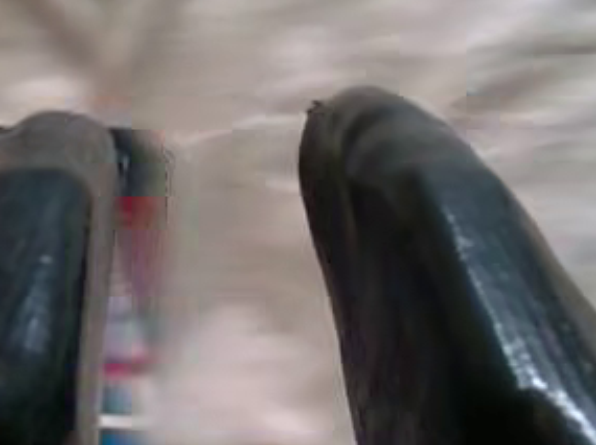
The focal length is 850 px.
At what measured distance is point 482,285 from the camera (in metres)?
0.066

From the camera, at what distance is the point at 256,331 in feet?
0.721

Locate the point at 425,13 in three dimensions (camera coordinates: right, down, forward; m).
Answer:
(0.040, -0.067, 0.278)

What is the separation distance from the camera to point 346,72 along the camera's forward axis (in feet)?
0.864

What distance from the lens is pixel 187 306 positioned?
0.217 m

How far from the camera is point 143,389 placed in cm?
19.4

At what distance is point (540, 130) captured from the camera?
264mm

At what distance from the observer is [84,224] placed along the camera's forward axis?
7.2 cm

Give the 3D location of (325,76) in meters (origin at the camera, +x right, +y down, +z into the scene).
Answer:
(0.007, -0.045, 0.261)

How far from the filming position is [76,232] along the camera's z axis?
7.0cm

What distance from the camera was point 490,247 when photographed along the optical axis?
0.221 ft

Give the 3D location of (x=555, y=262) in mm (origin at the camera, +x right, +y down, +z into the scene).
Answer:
(20, 3, 70)
